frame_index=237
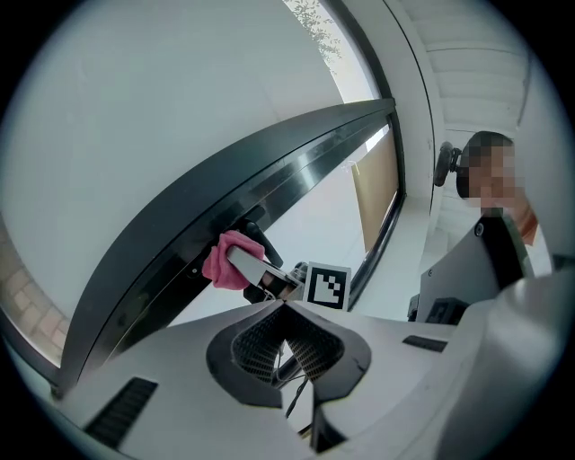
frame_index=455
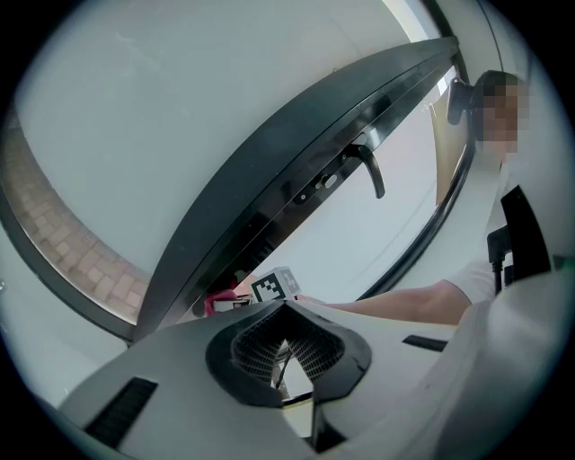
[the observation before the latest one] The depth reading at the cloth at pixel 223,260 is 20.8 cm.
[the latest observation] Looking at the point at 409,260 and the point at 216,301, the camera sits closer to the point at 216,301.
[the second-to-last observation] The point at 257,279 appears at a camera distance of 19.3 cm.
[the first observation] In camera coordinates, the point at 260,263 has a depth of 19.9 cm.
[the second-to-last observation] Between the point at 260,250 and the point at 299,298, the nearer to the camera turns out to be the point at 299,298.
